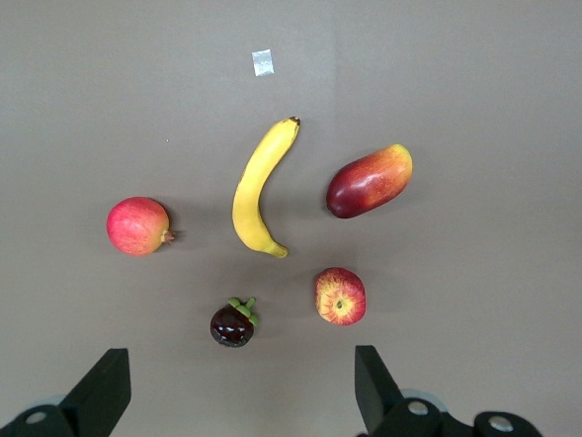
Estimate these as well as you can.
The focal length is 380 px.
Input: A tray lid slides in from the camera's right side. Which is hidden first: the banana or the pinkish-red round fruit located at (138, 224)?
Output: The banana
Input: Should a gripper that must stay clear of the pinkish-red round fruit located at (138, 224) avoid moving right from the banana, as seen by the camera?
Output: No
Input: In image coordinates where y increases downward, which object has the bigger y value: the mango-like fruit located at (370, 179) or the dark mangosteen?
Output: The dark mangosteen
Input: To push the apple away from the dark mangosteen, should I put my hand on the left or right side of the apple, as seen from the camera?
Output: Left
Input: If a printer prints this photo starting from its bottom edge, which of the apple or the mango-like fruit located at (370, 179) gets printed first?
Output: The apple
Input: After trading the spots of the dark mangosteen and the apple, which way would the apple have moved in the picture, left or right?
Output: Left
